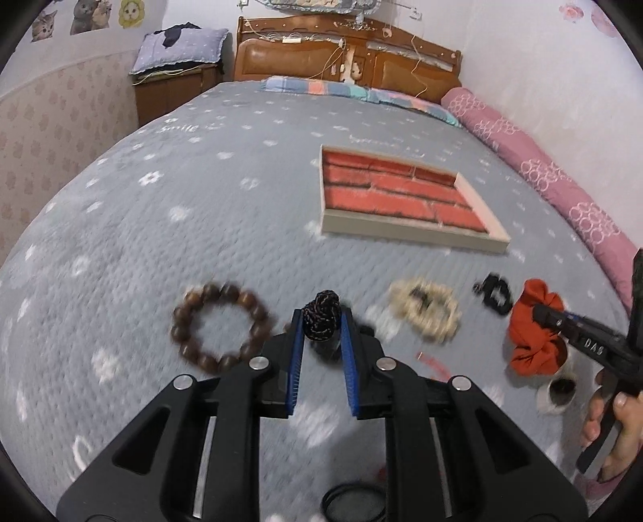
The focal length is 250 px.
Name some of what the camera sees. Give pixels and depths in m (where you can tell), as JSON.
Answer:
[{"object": "brown bead bracelet", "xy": [221, 325]}, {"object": "pink bolster", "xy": [563, 193]}, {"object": "cream scrunchie", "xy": [426, 311], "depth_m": 0.238}, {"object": "red brick-pattern floor", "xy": [395, 202], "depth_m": 0.399}, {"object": "red string bracelet", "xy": [432, 361]}]

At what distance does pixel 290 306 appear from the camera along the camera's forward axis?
23.5cm

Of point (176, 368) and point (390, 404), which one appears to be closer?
point (390, 404)

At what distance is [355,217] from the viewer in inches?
11.85

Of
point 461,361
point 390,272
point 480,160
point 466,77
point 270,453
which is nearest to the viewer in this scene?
point 270,453

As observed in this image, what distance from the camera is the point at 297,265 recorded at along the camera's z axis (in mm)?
274

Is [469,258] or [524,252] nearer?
[469,258]

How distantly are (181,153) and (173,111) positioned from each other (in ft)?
1.828

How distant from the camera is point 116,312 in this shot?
0.605 feet

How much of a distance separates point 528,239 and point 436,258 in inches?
12.68

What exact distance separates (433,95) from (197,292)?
1981 millimetres

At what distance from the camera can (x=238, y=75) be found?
1344 mm

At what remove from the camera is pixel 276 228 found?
1.022 ft

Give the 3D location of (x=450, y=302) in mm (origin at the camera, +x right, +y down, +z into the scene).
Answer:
(139, 50, 238)

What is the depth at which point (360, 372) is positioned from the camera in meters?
0.074

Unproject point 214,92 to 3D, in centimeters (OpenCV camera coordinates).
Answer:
(-56.7, -87.1, 102.5)

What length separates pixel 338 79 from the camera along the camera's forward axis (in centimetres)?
142.4

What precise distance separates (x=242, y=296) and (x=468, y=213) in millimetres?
434
